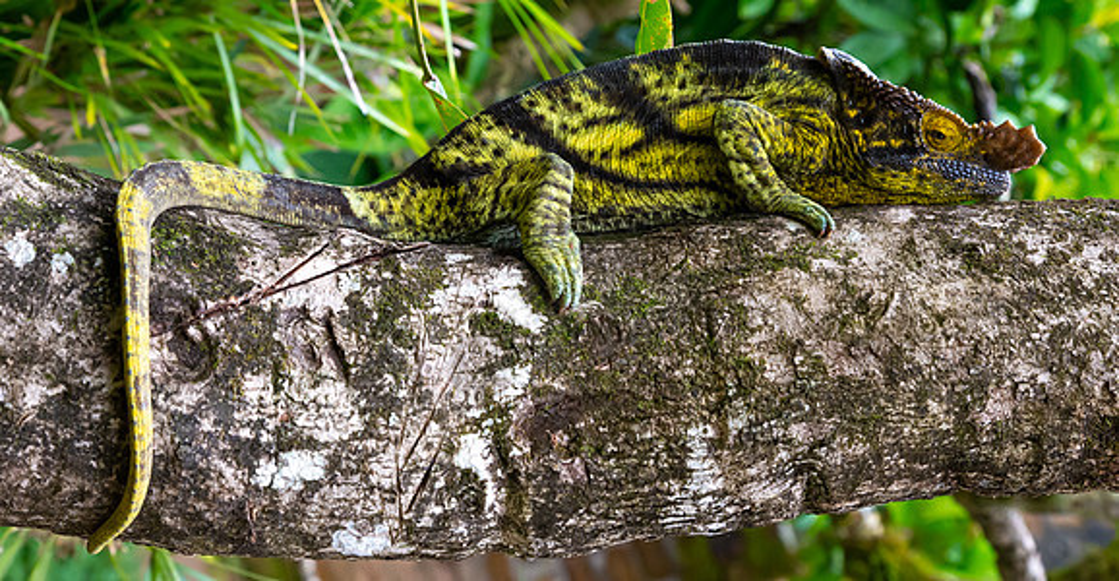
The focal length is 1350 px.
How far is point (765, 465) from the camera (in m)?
0.570
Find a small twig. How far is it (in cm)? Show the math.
Position in the image: (293, 285)
Edges: (153, 334), (428, 243)
Size in the image = √((428 − 153)² + (334 − 243)²) = 290 px
Physical size ≈ 11.8 cm
Depth = focal length × physical size ÷ size in the image = 1350 × 11.8 ÷ 290 = 54.9 cm
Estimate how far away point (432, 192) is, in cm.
69.4
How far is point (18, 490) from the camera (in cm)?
51.7
